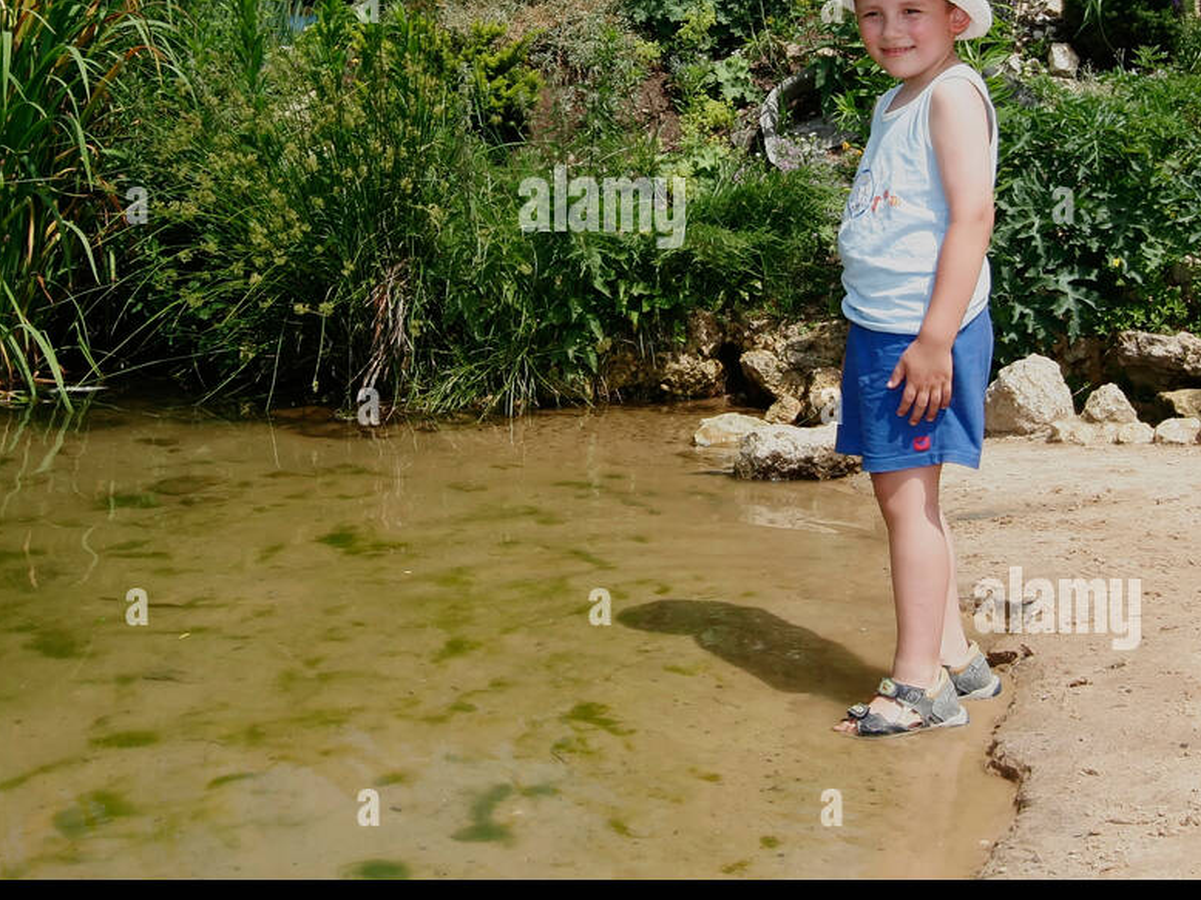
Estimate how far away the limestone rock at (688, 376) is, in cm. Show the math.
Edge pixels: (658, 376), (726, 376)
Real size ≈ 30.6 cm
Size in pixels = 726 − 658 = 68 px
Focal length ≈ 1570 px
Distance = focal length × real size / size in pixels = 1570 × 30.6 / 68 = 706.5 cm
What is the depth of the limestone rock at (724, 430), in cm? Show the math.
Edge pixels: (697, 426), (768, 426)
Real size ≈ 27.9 cm
Size in pixels = 768 − 697 = 71 px
Distance = focal length × real size / size in pixels = 1570 × 27.9 / 71 = 616.9 cm
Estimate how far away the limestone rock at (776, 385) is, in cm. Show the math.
Edge pixels: (755, 347), (794, 423)
Real size ≈ 37.0 cm
Size in pixels = √((794 − 755)² + (423 − 347)²) = 85 px
Distance = focal length × real size / size in pixels = 1570 × 37.0 / 85 = 683.4 cm
